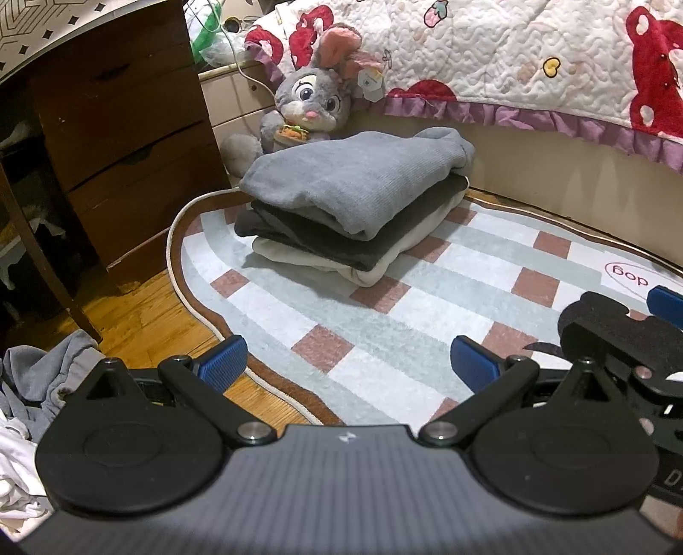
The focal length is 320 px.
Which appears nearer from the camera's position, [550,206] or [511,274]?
[511,274]

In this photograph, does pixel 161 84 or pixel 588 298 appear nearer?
pixel 588 298

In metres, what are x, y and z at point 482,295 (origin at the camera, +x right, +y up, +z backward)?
(0.202, -0.041, -0.432)

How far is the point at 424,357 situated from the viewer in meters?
0.369

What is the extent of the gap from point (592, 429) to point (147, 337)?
586 millimetres

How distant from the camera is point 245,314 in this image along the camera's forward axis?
18.84 inches

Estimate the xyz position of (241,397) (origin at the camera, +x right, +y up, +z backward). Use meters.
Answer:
(-0.128, -0.162, -0.355)

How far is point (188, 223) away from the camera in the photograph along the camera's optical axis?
23.80 inches

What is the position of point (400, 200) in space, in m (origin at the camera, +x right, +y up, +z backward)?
(0.080, 0.095, -0.440)

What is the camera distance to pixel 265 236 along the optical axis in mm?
518

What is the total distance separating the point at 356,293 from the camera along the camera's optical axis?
0.483m

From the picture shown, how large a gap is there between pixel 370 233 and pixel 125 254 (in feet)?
1.747

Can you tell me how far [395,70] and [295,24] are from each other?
0.424 m

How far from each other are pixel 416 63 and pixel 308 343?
0.636m

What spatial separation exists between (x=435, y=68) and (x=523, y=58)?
0.207 m

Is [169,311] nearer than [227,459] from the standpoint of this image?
No

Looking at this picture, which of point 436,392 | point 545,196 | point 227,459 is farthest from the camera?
point 545,196

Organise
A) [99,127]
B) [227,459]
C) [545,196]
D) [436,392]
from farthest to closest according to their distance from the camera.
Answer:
1. [545,196]
2. [99,127]
3. [436,392]
4. [227,459]

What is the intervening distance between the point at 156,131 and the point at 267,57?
44.5 cm

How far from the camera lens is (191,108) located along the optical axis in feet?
1.798

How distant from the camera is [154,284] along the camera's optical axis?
593 mm

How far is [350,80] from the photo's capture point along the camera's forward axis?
688 mm

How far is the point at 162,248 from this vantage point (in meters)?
0.616
